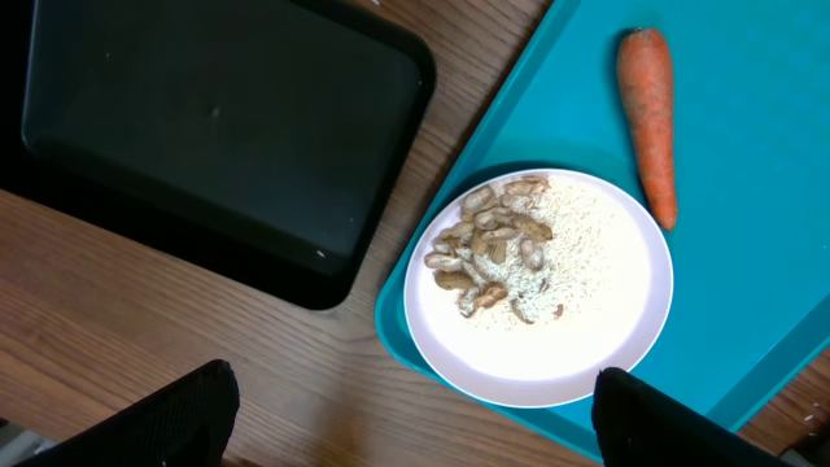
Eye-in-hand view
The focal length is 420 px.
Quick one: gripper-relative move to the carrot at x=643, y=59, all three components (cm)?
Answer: 13.0 centimetres right, 5.7 centimetres up, 18.7 centimetres forward
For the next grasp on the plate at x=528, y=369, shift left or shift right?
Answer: right
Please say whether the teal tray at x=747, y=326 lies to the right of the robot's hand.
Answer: yes
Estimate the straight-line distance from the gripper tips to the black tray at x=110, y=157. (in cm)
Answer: ~30.9 centimetres
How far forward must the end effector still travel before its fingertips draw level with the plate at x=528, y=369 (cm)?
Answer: ~18.0 centimetres
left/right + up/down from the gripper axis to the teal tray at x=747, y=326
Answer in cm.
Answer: 25.2 centimetres right, 13.0 centimetres down
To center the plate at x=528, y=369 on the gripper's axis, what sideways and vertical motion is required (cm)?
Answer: 8.9 centimetres right, 16.9 centimetres down
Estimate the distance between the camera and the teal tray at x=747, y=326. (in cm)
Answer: ~31.7 centimetres
